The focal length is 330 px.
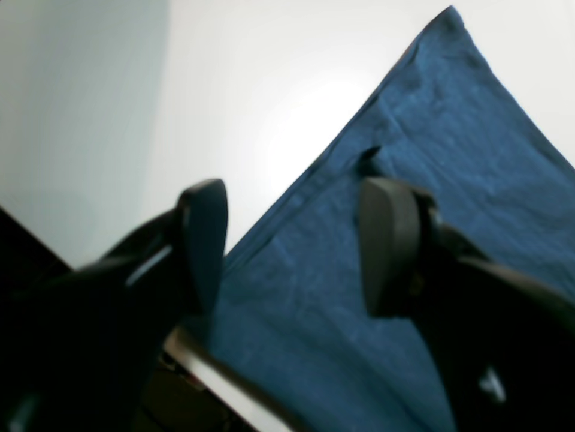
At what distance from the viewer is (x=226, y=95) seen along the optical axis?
0.748 feet

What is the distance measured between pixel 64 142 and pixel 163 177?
0.193ft

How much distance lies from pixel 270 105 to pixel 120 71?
0.099m

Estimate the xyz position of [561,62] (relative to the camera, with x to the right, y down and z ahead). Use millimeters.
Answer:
(290, -162, 333)

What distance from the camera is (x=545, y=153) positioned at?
30.1 centimetres

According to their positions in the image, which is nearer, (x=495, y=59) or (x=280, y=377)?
(x=280, y=377)

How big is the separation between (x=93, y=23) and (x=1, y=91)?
2.73 inches

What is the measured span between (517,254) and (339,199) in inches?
6.75

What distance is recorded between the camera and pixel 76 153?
0.198 meters

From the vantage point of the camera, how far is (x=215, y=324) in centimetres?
19.9

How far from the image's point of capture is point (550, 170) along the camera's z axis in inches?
11.76

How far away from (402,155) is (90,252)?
0.227 m

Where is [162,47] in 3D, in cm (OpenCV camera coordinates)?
(-8.5, -11.4, 22.3)

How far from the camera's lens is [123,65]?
21.4cm

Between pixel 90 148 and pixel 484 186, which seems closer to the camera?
pixel 90 148

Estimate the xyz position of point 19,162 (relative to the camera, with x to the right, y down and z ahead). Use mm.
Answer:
(-153, -31, 189)

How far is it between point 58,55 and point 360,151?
0.208 meters

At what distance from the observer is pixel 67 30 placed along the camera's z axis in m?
0.210

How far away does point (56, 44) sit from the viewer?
0.206 m

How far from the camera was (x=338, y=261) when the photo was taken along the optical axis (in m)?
0.226

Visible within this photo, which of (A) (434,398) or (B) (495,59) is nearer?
(A) (434,398)
